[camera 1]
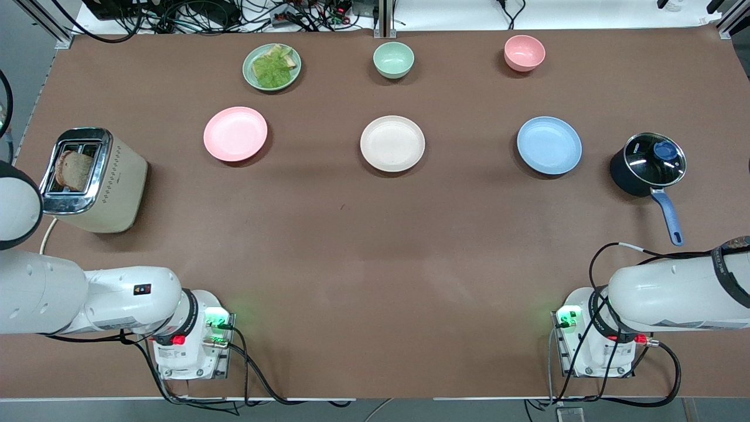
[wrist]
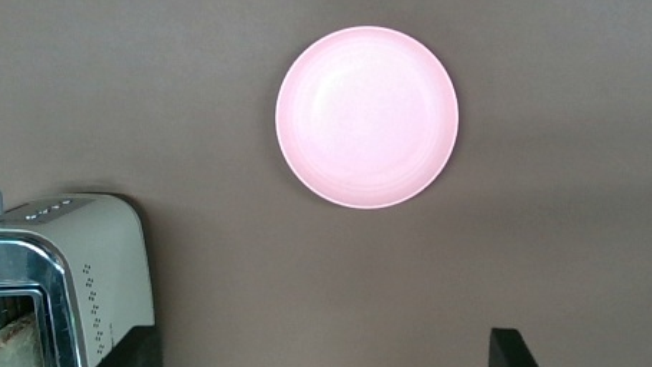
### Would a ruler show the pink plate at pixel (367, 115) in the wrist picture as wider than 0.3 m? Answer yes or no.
No

